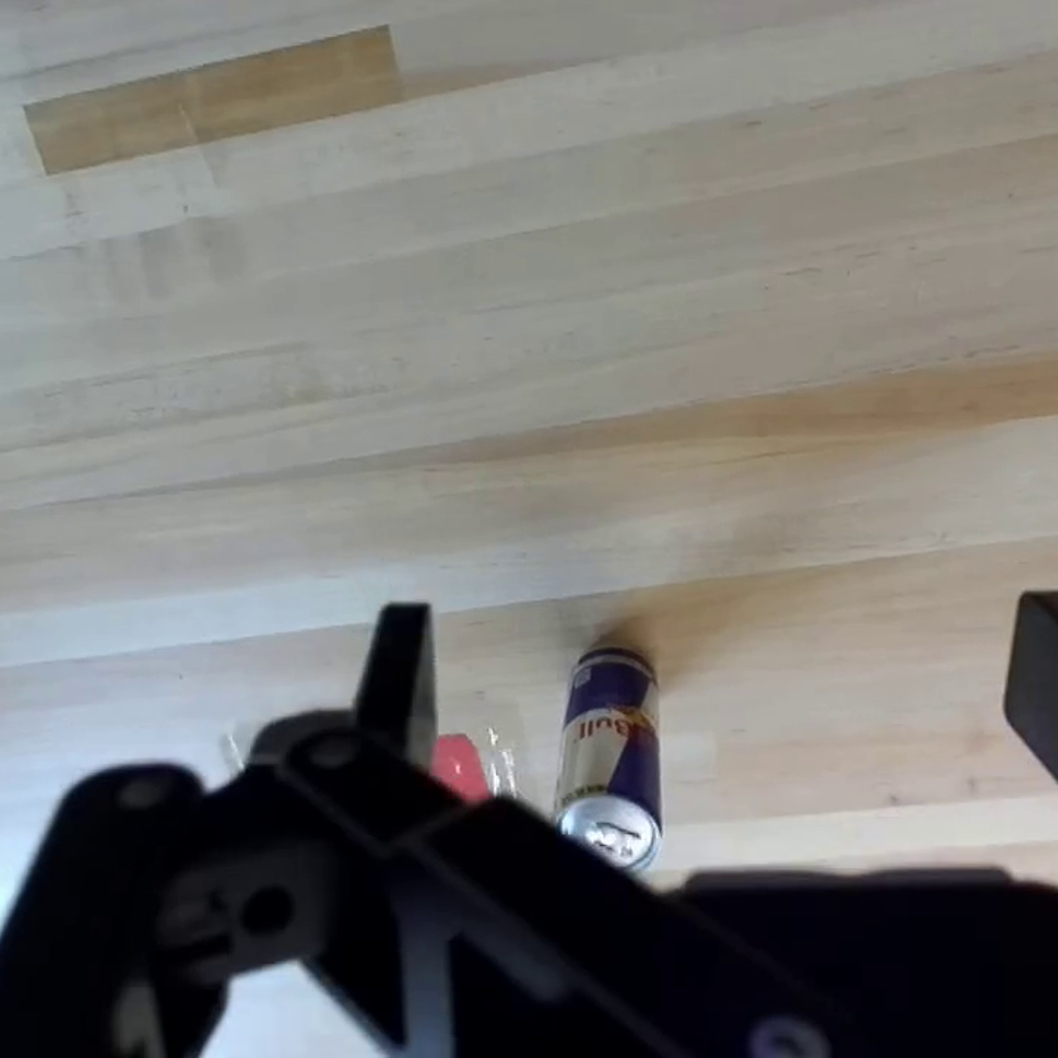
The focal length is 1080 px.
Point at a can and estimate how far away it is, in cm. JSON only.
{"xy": [609, 721], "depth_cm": 55.1}
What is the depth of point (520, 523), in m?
0.590
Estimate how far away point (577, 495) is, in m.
0.579
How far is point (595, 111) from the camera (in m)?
0.499
